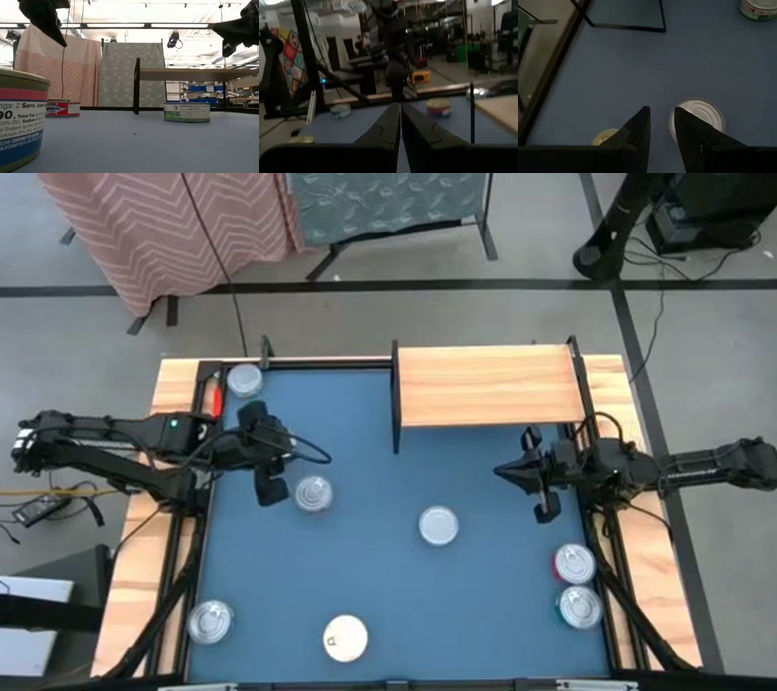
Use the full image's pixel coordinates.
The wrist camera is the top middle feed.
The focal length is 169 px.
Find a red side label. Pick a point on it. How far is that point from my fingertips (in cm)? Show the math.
Where the fingertips would meet: pixel (401, 109), depth ≈ 10.9 cm
Red side label: pixel (439, 107), depth ≈ 55.4 cm
Ahead = object depth - fingertip depth = 55.4 - 10.9 = 44.5 cm
Right of the fingertips ≈ 16.8 cm
Down from the fingertips ≈ 6.9 cm
Total distance = √(ahead² + right² + down²) = √(44.5² + 16.8² + 6.9²) = 48.1 cm
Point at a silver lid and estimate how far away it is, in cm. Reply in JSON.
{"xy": [341, 110], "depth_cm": 67.9}
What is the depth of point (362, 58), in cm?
141.6
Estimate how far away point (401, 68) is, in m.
0.706
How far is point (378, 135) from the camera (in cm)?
6.5
